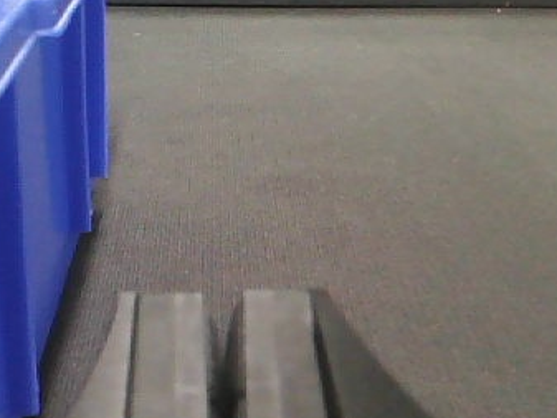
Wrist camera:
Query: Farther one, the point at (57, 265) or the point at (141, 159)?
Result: the point at (141, 159)
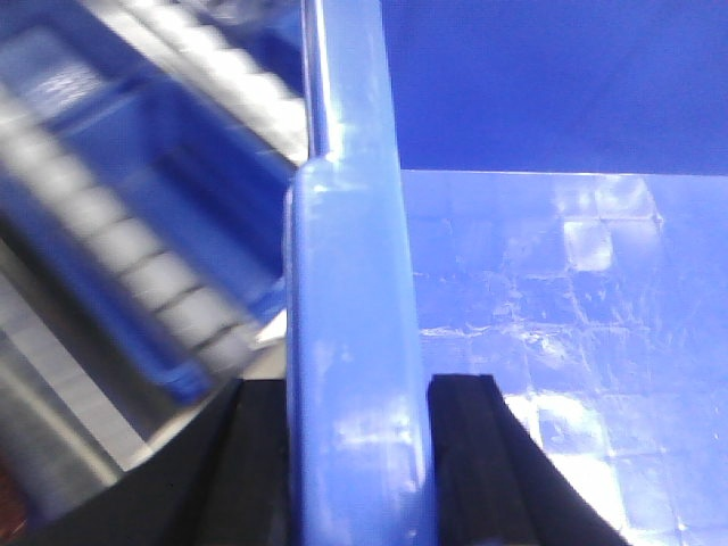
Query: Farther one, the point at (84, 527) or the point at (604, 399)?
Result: the point at (604, 399)
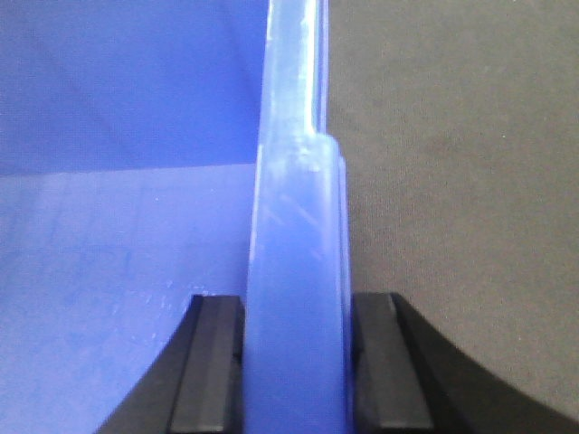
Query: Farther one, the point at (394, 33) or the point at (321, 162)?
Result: the point at (394, 33)
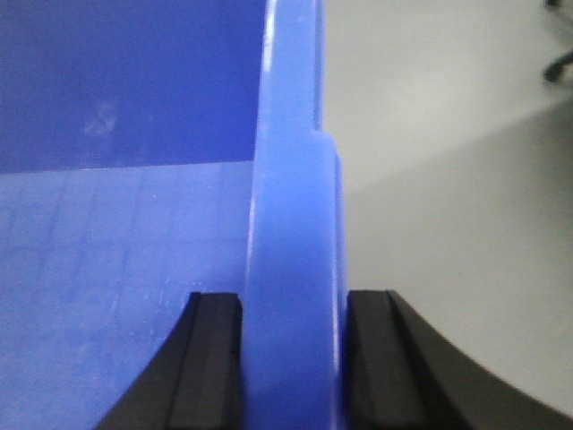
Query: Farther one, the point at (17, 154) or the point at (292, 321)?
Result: the point at (17, 154)
